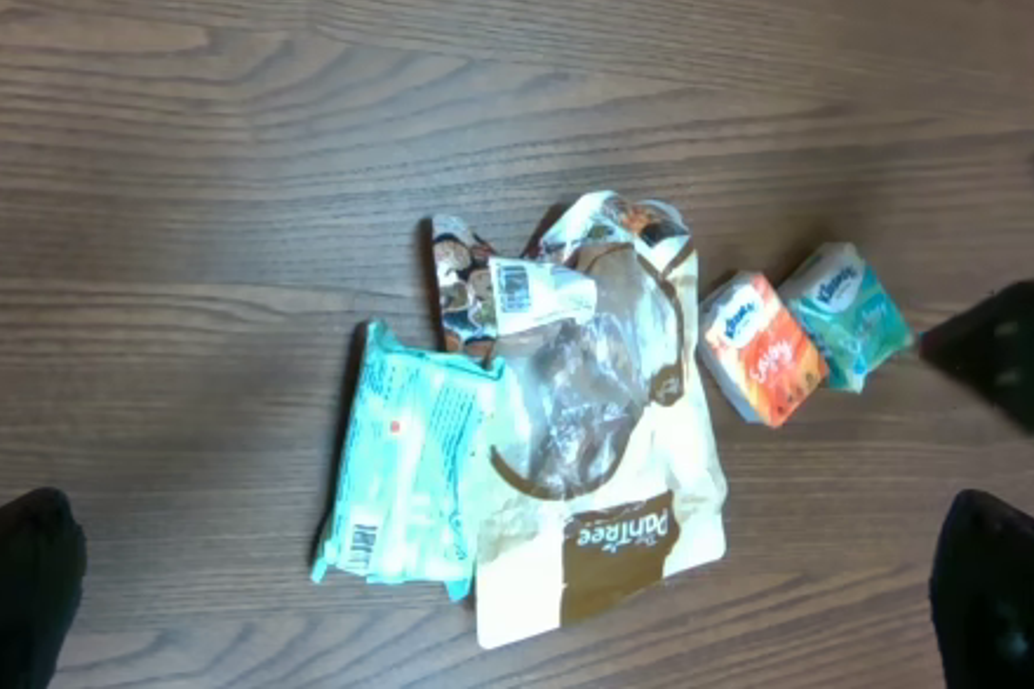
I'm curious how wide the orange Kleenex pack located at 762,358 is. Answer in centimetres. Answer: That'd be about 5.7cm.
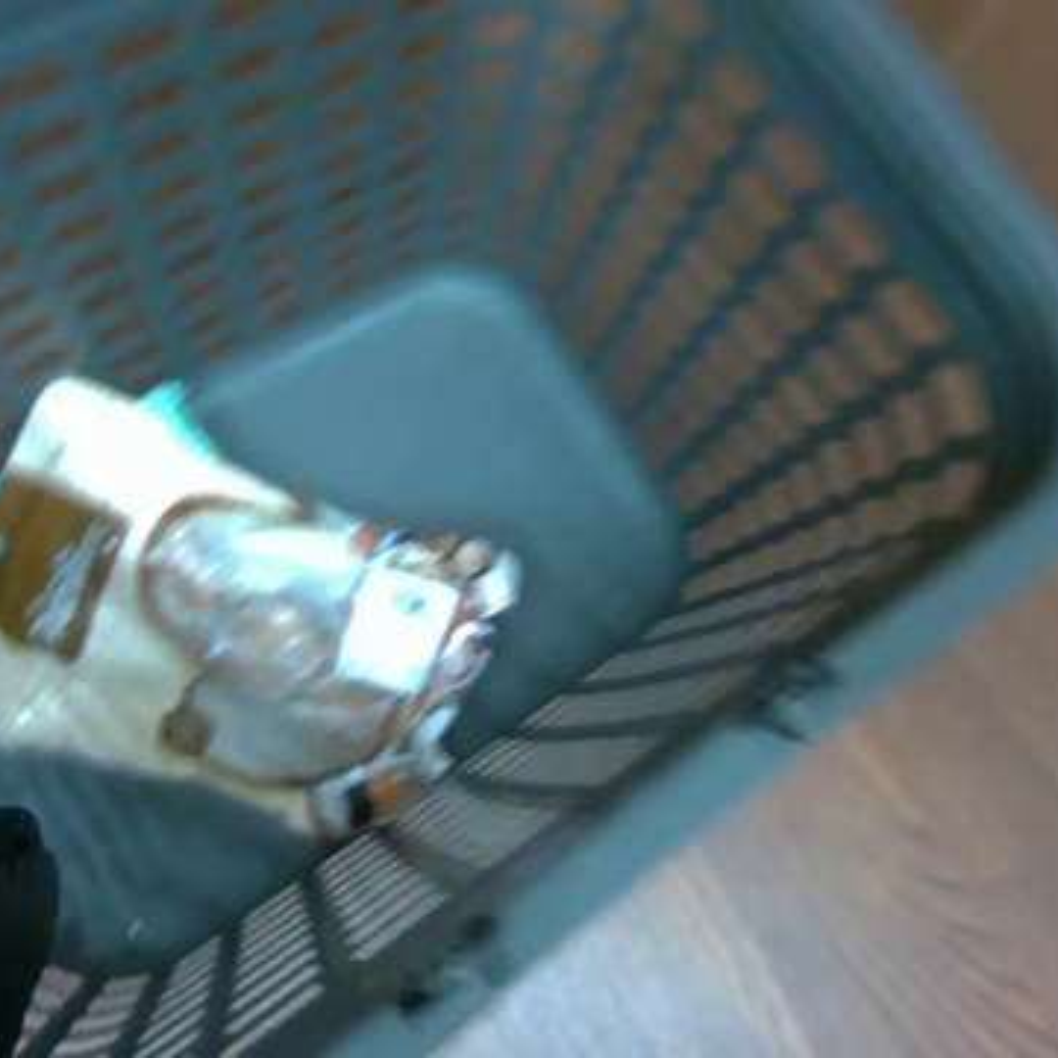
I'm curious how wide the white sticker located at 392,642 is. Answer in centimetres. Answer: That'd be about 4.0cm.
